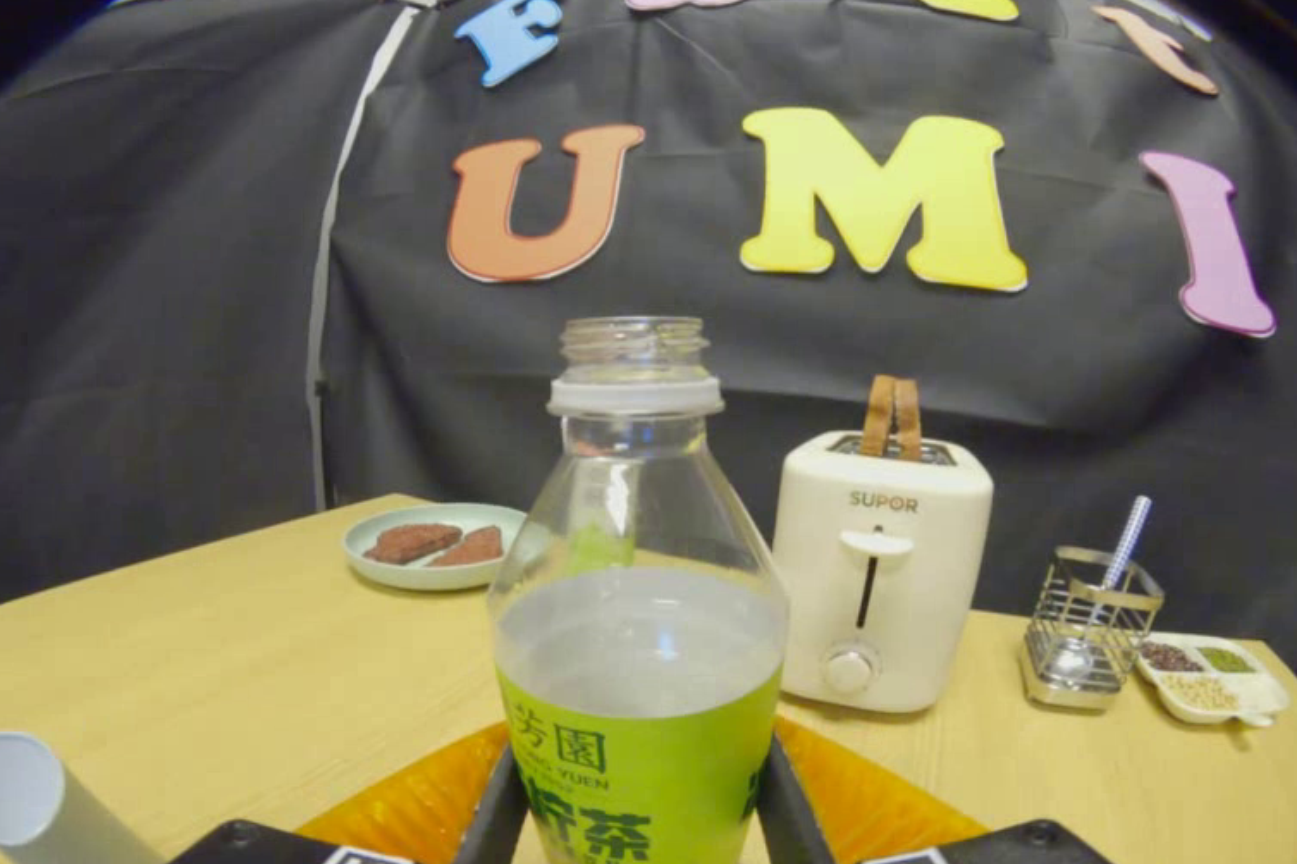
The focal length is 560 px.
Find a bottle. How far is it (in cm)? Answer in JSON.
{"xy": [637, 598], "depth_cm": 9.8}
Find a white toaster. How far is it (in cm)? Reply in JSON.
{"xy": [881, 517], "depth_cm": 27.9}
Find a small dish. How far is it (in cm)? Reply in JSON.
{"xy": [468, 517], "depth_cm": 61.7}
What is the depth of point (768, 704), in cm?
10.9
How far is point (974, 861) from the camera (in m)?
0.061
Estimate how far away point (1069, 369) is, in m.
0.423
